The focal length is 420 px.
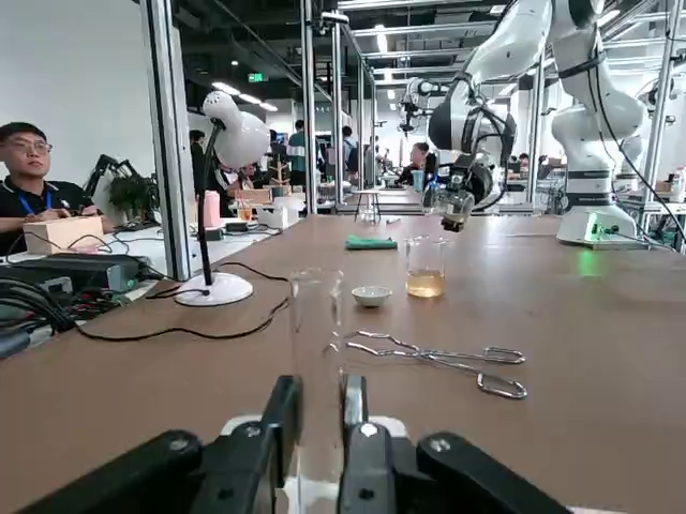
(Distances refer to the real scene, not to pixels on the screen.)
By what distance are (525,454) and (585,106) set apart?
106.5 cm

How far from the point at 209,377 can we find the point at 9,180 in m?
1.91

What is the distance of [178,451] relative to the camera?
0.10 m

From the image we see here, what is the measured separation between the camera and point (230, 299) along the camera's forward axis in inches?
28.70

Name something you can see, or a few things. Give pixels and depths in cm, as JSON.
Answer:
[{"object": "test tube", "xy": [318, 320], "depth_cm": 13.7}]

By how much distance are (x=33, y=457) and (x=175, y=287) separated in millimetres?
490

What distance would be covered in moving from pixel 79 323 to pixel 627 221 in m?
1.32

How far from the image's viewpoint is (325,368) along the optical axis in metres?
0.14

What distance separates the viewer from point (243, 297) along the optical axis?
748 millimetres

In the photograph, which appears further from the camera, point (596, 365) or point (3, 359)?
point (3, 359)

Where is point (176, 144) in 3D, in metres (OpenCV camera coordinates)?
(-0.330, -0.234, 0.812)

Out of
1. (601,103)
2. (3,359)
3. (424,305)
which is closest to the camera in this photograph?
(3,359)

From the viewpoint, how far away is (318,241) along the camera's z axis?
52.36 inches

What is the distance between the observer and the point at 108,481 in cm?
8.9

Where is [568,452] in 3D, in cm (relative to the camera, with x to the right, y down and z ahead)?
(18.0, 15.3, 33.2)

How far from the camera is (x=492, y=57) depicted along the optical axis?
0.82 meters

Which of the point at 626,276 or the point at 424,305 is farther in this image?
the point at 626,276

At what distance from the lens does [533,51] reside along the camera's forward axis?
32.51 inches
